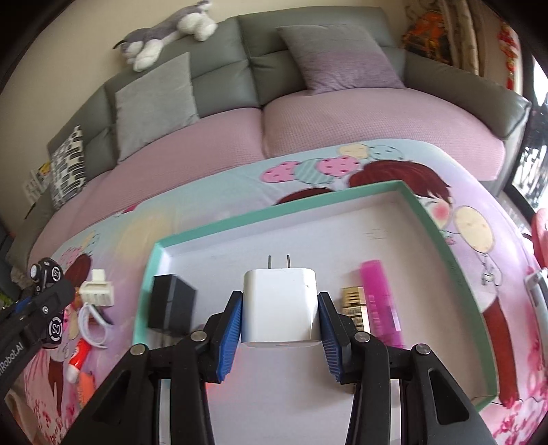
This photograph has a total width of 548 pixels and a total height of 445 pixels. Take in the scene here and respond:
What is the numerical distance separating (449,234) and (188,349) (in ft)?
0.785

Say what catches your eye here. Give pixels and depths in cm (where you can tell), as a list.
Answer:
- small gold box [355, 305]: 14.0 cm
- black rectangular block [171, 305]: 15.7 cm
- white ridged connector block [98, 291]
- white square plug-in charger [280, 305]: 10.5 cm
- translucent pink tube [380, 301]: 14.7 cm

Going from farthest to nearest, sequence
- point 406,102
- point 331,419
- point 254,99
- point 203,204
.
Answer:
point 254,99 → point 406,102 → point 203,204 → point 331,419

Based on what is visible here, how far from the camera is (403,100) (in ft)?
1.464

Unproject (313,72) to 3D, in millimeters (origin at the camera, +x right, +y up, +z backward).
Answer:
(124, 590, -549)

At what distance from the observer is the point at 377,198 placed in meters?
0.206

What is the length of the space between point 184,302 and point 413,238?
0.756ft

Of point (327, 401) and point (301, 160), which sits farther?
point (301, 160)

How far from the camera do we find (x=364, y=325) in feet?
0.423

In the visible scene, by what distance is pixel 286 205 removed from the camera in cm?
20.8

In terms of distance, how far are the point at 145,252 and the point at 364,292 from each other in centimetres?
28.6

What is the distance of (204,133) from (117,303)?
0.517 meters

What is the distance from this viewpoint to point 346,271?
0.179 m

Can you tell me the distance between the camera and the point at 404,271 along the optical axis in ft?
0.537

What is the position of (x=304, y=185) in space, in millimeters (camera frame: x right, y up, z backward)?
(35, 74, -266)

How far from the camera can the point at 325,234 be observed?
0.686 feet

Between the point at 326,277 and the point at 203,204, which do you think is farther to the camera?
the point at 203,204

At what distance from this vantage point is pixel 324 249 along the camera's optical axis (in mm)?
199
